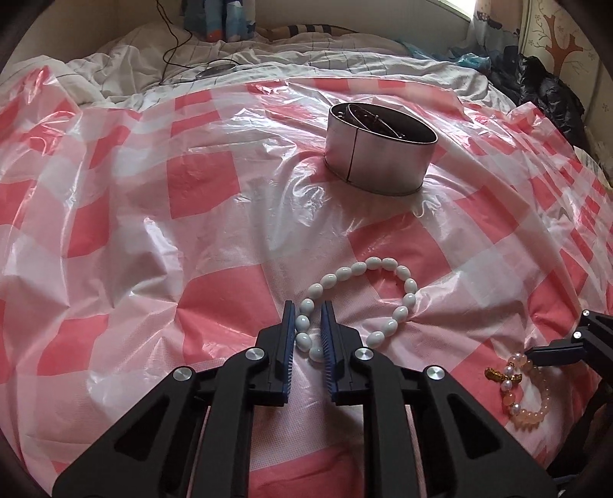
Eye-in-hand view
the spot at (451, 248) depth from viewpoint = 14.6 centimetres
the spot at (370, 313) range from camera = 11.7 centimetres
depth reading for the spot at (375, 375) = 6.7 centimetres
closer to camera (the spot at (327, 211) vs the spot at (326, 130)) = the spot at (327, 211)
the spot at (377, 144) depth = 15.5 centimetres
distance camera to the spot at (290, 352) = 8.7 centimetres
